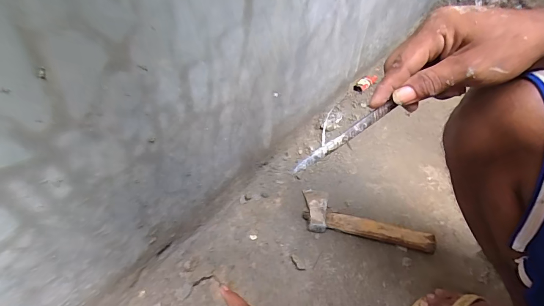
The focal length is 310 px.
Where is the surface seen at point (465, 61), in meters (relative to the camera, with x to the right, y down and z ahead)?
(0.155, -0.074, 0.251)

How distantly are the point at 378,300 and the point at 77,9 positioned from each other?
0.591 meters

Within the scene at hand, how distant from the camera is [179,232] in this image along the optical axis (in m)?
0.549

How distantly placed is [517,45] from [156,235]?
0.499 m

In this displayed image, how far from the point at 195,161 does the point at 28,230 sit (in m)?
0.221

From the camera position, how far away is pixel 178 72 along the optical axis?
0.371 meters

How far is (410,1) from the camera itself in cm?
115.7

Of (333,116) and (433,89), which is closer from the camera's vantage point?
(433,89)

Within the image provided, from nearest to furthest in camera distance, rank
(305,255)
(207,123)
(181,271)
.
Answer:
(207,123), (181,271), (305,255)

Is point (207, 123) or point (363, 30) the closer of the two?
point (207, 123)

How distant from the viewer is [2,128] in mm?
249

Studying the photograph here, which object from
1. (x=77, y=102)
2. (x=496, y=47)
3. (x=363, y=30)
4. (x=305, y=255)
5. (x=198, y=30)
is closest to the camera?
(x=496, y=47)

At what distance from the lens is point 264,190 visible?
69.1cm

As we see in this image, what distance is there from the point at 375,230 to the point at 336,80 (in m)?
0.436

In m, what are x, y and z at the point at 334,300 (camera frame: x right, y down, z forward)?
(0.109, 0.257, 0.544)

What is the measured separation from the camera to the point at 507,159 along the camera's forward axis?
11.41 inches

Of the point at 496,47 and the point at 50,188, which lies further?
the point at 50,188

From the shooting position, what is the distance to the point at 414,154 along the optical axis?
2.728 feet

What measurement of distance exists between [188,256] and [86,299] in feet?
0.568

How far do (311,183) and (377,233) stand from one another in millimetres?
180

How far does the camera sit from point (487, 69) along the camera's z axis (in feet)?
0.819

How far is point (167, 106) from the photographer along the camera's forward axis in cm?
38.3

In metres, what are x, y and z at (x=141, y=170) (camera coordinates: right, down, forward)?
(-0.166, 0.022, 0.398)
